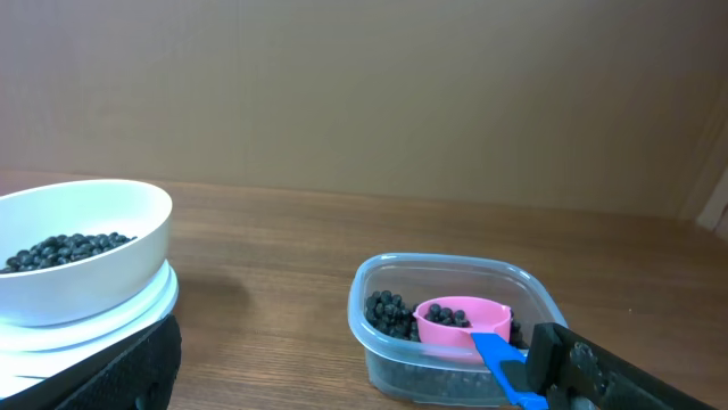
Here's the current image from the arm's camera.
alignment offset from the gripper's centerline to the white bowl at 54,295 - 0.216 meters left, then 0.093 meters down
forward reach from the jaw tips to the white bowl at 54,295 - 0.133 meters
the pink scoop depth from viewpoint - 0.318 meters
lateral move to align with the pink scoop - 0.108 meters right
